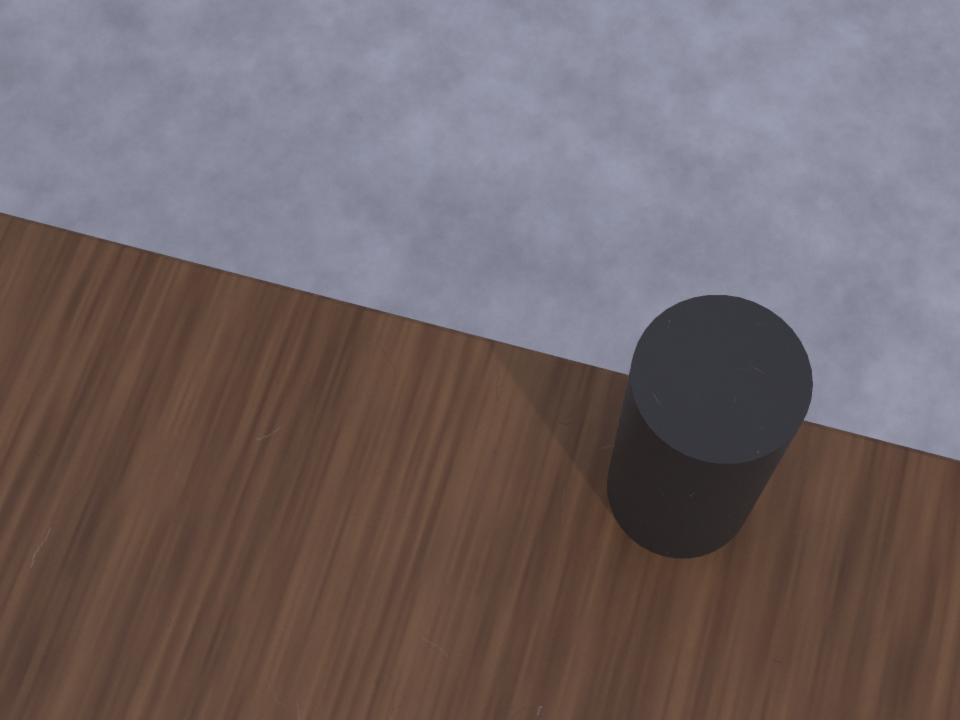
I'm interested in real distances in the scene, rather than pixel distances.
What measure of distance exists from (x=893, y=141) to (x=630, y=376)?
3.830 ft

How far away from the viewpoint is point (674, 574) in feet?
1.297

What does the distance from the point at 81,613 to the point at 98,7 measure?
3.981 feet

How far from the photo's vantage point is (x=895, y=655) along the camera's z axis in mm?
386

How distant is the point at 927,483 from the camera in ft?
1.324

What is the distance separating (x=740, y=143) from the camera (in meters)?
1.409

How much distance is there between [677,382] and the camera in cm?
32.2

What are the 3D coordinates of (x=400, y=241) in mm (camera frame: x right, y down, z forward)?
(-78, -116, 1377)

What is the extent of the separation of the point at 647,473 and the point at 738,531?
0.221 feet

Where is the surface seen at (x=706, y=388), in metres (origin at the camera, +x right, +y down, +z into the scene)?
(0.052, 0.007, 0.321)

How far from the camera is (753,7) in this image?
146.9 centimetres

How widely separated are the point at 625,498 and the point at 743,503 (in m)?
0.035

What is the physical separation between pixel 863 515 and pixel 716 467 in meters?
0.102

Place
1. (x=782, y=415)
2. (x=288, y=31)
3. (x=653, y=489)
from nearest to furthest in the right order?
(x=782, y=415) → (x=653, y=489) → (x=288, y=31)

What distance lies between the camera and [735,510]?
357mm

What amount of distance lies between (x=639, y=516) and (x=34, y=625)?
0.171 meters

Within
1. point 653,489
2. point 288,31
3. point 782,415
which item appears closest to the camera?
point 782,415

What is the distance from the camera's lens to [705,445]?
31.6 cm

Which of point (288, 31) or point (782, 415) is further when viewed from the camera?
point (288, 31)

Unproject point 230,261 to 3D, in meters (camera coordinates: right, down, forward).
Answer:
(-0.243, -0.096, 1.373)

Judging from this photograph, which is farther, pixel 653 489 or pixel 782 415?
pixel 653 489

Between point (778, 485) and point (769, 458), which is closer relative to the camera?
point (769, 458)

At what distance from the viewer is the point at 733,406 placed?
32.0 cm
